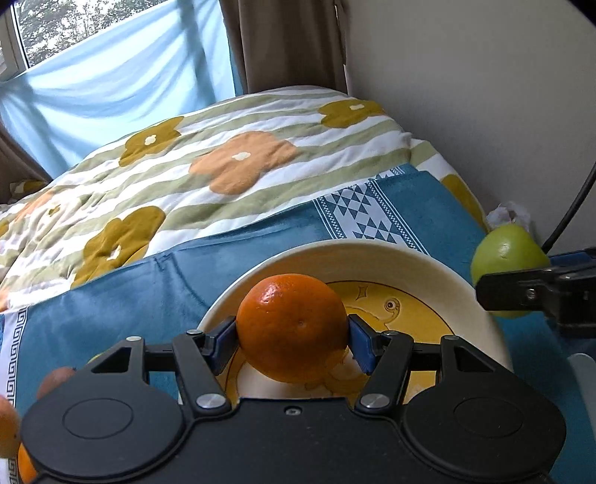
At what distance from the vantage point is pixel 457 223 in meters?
0.233

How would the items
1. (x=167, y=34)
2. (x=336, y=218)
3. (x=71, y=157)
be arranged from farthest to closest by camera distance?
1. (x=71, y=157)
2. (x=167, y=34)
3. (x=336, y=218)

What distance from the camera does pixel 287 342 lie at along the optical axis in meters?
0.120

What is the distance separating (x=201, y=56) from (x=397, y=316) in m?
1.473

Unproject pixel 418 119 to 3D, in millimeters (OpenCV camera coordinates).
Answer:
(453, -504, 849)

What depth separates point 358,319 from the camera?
13.3 cm

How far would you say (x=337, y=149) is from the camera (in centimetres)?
68.3

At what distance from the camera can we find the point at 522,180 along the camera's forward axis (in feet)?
1.748

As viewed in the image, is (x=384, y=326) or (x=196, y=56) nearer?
(x=384, y=326)

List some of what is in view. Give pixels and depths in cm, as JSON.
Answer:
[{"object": "round glossy orange", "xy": [292, 328], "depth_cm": 12.1}]

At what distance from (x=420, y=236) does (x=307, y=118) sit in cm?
73.9

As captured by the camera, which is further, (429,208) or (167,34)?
(167,34)

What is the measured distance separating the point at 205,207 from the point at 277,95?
652 millimetres

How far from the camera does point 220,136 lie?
0.810 m

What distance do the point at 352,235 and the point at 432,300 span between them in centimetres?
9.7

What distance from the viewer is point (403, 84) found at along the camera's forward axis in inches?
32.48

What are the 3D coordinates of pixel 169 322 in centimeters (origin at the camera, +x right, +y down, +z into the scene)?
(-10.4, 5.4, 21.3)

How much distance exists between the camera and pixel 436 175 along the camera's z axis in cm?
53.5
